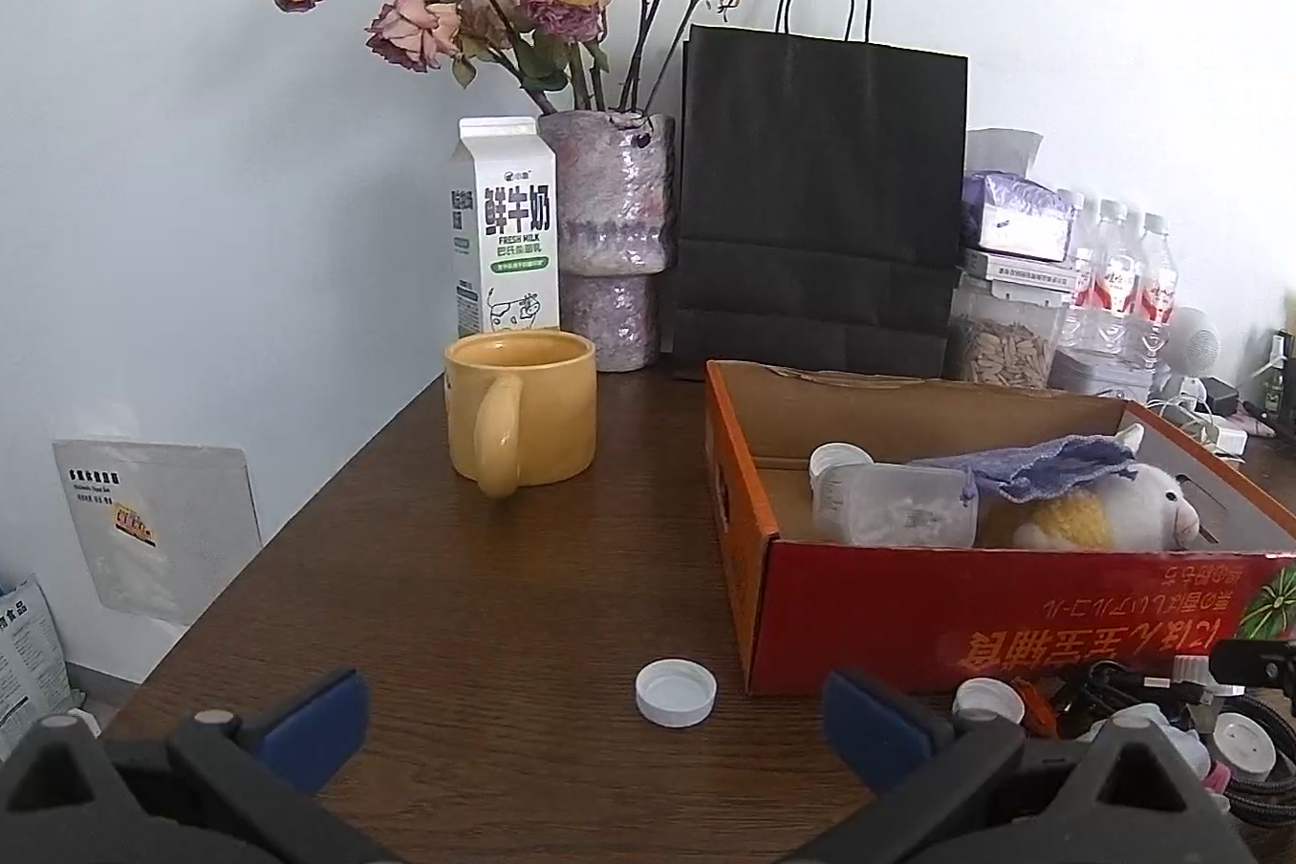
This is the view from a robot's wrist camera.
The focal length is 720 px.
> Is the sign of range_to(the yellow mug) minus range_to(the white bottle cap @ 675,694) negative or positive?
positive
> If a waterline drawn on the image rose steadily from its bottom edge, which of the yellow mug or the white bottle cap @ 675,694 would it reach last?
the yellow mug
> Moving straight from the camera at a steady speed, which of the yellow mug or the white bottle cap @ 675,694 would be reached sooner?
the white bottle cap
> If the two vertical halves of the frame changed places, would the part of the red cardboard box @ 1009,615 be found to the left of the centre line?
yes
